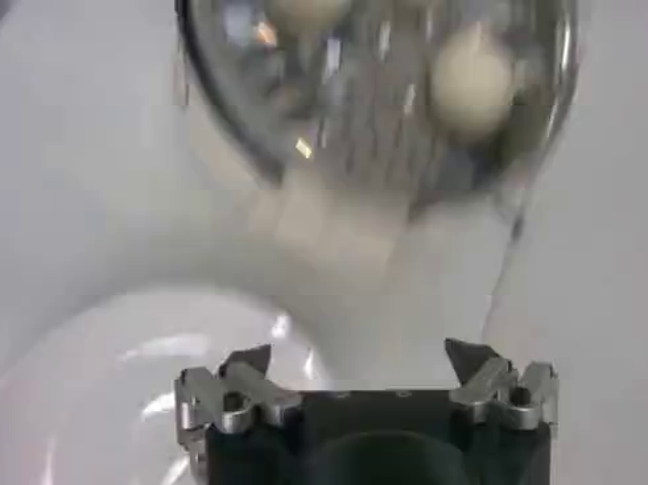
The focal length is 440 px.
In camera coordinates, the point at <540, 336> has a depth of 499 millimetres.
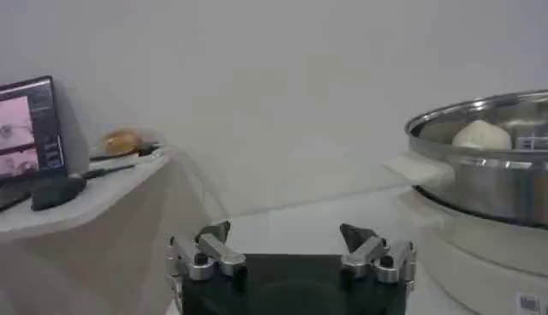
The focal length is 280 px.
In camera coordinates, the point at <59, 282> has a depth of 874 millimetres.
